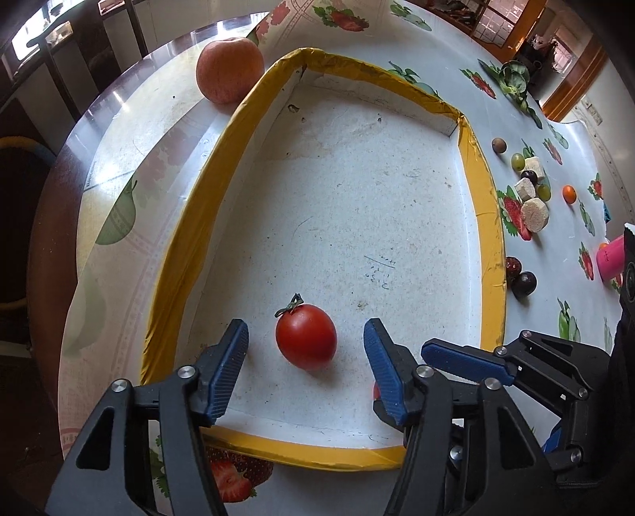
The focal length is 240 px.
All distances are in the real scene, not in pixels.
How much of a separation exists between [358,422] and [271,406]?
5.2 cm

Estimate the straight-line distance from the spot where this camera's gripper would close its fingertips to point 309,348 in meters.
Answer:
0.024

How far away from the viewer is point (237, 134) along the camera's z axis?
127 millimetres

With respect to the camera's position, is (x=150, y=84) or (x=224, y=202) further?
(x=150, y=84)

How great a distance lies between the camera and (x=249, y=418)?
10.9cm

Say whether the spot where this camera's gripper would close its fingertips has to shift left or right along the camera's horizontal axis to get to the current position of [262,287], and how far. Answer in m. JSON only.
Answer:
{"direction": "left", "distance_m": 0.024}

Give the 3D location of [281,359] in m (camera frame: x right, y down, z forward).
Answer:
(-0.013, 0.054, 0.127)

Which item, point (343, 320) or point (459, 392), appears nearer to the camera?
point (459, 392)

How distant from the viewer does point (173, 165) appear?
0.523 feet

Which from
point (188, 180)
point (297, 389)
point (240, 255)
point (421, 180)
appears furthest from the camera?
point (421, 180)

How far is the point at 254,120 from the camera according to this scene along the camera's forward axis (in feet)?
0.469

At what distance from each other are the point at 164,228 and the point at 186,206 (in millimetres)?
60

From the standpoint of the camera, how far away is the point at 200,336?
124 mm

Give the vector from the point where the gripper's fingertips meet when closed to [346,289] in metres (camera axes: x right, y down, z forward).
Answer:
(0.025, -0.017, 0.014)

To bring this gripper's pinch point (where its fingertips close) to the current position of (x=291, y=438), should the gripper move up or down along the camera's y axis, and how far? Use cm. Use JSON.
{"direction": "down", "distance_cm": 5.0}

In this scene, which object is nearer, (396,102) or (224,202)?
(224,202)

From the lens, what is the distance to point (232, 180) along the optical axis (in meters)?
0.140

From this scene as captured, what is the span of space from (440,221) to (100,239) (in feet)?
0.758

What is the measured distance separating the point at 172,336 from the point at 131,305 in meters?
0.045

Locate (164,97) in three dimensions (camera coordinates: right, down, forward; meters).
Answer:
(-0.192, -0.223, 0.237)

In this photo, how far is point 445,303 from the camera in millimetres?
149

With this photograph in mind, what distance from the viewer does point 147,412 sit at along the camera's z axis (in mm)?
60

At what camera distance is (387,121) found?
20.3 cm

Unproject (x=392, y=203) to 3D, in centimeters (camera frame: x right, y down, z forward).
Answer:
(6.5, -4.3, 17.1)

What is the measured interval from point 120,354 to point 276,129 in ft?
0.643

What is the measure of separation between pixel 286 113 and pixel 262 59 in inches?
2.73

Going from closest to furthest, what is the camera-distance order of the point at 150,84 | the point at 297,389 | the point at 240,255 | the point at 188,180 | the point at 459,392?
the point at 459,392, the point at 297,389, the point at 240,255, the point at 188,180, the point at 150,84
